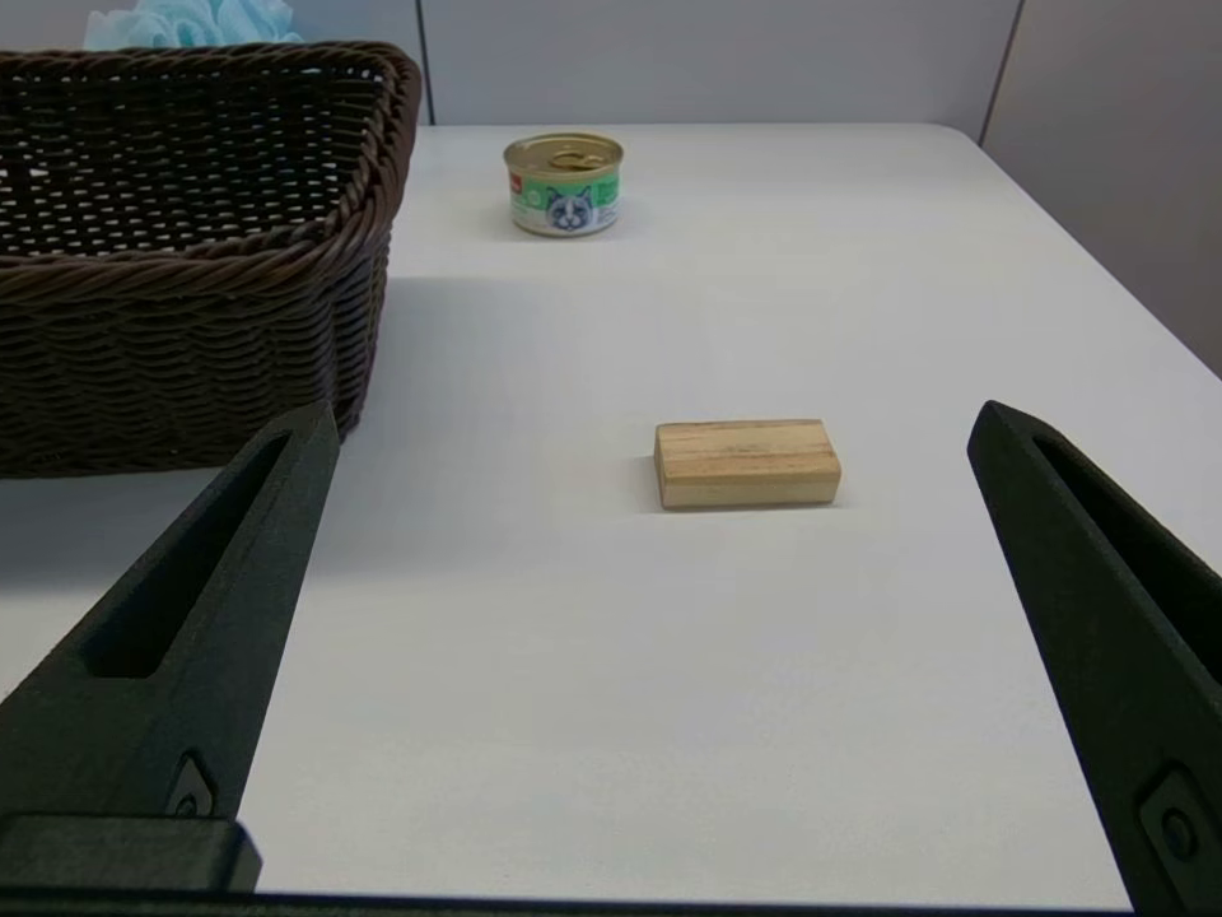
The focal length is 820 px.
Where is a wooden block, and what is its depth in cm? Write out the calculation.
Pixel: (749, 461)
Edges: (656, 467), (839, 461)
Size in the image = √((839 − 656)² + (467 − 461)²) = 183 px
Real size ≈ 7.3 cm
Distance = focal length × real size ÷ size in the image = 820 × 7.3 ÷ 183 = 32.7 cm
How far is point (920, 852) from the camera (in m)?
0.23
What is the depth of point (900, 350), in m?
0.42
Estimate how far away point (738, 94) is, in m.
0.68
